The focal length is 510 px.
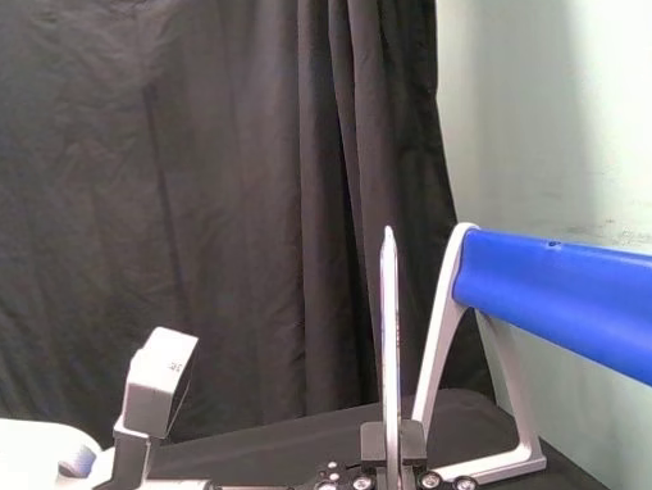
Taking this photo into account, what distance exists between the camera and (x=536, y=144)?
0.93m

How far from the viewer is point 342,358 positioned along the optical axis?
3.263 feet

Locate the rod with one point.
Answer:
(388, 325)

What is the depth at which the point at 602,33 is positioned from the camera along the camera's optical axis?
2.425 feet

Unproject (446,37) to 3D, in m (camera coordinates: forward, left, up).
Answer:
(1.210, -0.292, 0.502)

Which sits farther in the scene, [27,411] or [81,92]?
[27,411]

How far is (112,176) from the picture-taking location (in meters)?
1.20

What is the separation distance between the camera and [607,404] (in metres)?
0.83

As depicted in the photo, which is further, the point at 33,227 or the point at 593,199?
the point at 33,227

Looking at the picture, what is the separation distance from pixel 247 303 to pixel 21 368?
596 mm

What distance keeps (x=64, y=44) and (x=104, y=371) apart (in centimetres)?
76.4

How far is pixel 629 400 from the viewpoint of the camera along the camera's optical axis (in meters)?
0.78

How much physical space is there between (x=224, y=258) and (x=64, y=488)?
0.86 metres

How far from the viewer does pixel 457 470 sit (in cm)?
51.5

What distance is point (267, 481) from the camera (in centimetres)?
57.3

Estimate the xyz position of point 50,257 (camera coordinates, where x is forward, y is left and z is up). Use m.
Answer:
(1.239, 0.652, -0.029)

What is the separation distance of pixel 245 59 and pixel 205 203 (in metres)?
0.33

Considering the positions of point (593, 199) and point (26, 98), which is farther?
point (26, 98)
